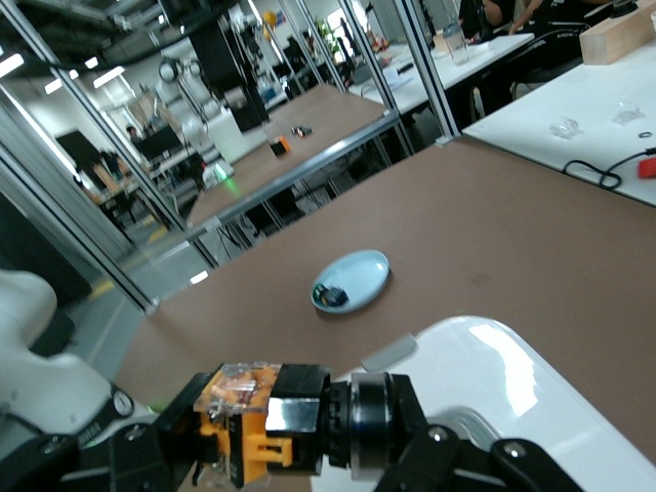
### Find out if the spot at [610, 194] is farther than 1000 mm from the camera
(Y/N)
N.

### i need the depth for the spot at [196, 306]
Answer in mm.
~1173 mm.

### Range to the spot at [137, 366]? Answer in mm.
~1044 mm.

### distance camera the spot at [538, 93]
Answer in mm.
~1219 mm.

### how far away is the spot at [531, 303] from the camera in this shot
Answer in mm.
~596 mm.

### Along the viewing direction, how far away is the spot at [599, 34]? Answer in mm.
~1122 mm.

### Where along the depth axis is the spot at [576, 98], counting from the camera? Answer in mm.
~1069 mm.

